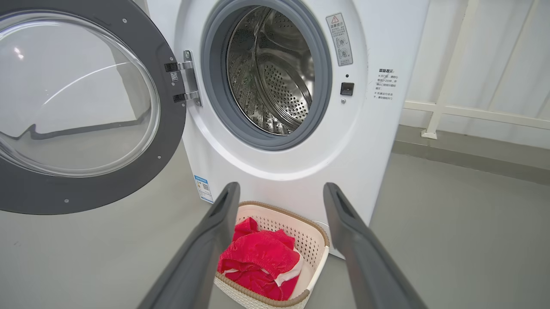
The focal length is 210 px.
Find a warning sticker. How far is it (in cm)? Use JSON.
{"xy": [339, 38], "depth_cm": 35.8}
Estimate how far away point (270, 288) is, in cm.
50.1
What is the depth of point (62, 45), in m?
0.349
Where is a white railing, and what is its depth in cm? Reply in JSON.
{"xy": [473, 111], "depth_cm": 101.6}
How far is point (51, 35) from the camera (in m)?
0.334
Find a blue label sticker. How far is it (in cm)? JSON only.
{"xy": [203, 188], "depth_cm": 79.2}
